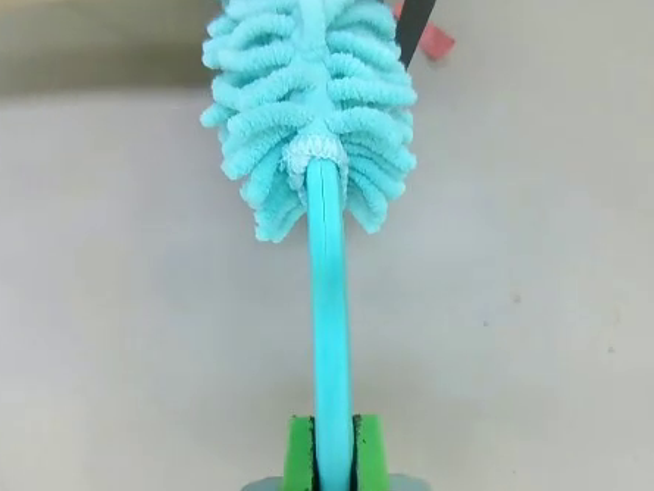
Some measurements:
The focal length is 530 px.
Work out how far the spot at pixel (324, 205) is from the camera's viewpoint.
[1] 14 centimeters
[2] 20 centimeters
[3] 10 centimeters
[1]
Work out how far the spot at pixel (640, 19) is from the camera's viewpoint.
[1] 24 centimeters
[2] 17 centimeters
[3] 35 centimeters
[3]
Work out how far the spot at pixel (553, 434) is from the camera's viewpoint.
[1] 61 centimeters
[2] 32 centimeters
[2]
Work out how far the spot at pixel (625, 133) is from the camera's viewpoint.
[1] 55 centimeters
[2] 34 centimeters
[2]
Work out how far the spot at pixel (140, 118) is from the camera's viewpoint.
[1] 11 centimeters
[2] 32 centimeters
[3] 15 centimeters
[4] 22 centimeters
[2]
Work out how far the spot at pixel (259, 310) is from the camera's viewpoint.
[1] 11 centimeters
[2] 7 centimeters
[3] 19 centimeters
[4] 32 centimeters
[4]
